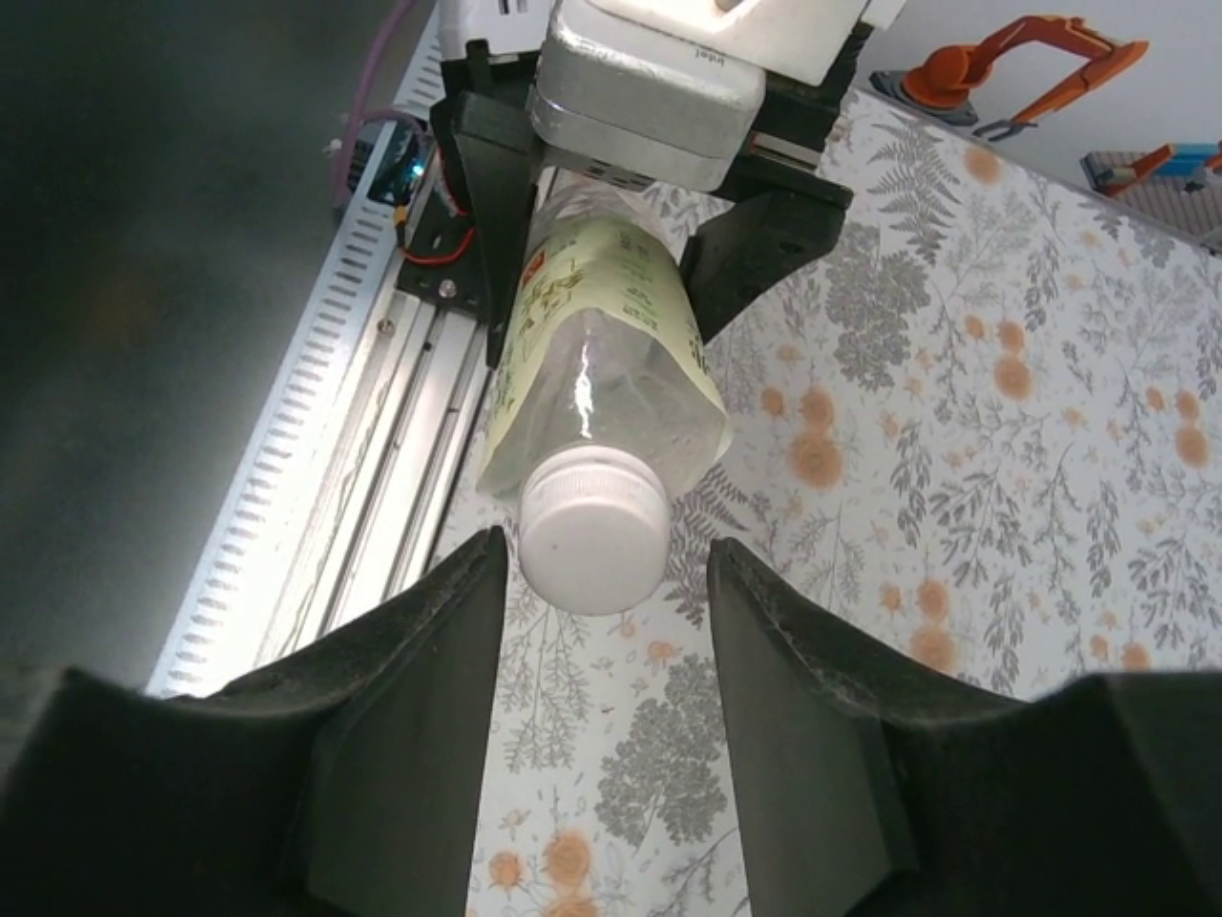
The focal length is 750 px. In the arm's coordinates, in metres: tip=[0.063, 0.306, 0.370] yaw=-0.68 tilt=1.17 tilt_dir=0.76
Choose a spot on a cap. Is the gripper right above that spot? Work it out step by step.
Cap: at (594, 541)
Where the gripper would land: (605, 552)
Offset right in the image ≈ -0.005 m
Offset up in the image ≈ 0.001 m
Image right, in the arm's axes = (cos(yaw), sin(yaw)) = (cos(-0.68), sin(-0.68)) = (0.778, -0.629)
Image up, in the arm's axes = (-sin(yaw), cos(yaw)) = (0.629, 0.778)
Move = offset right × image right + offset up × image up = -0.005 × (0.778, -0.629) + 0.001 × (0.629, 0.778) = (-0.003, 0.004) m
New position = tip + move = (0.063, 0.306) + (-0.003, 0.004) = (0.060, 0.310) m
Distance to move = √((-0.003)² + 0.004²) = 0.005 m
Lined up (within 0.02 m)? 0.005 < 0.02, so yes
